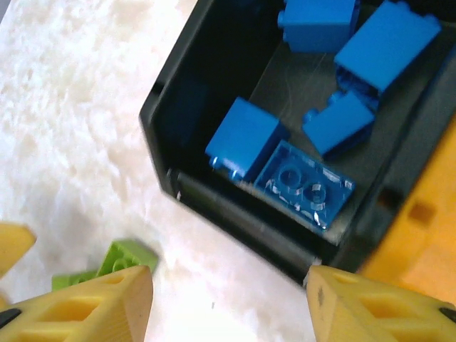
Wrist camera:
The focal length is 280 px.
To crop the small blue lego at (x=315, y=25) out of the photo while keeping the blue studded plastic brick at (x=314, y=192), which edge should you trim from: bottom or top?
top
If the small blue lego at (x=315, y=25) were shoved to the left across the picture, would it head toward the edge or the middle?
the middle
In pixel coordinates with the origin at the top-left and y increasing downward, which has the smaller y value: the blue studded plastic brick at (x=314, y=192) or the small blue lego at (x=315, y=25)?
the small blue lego
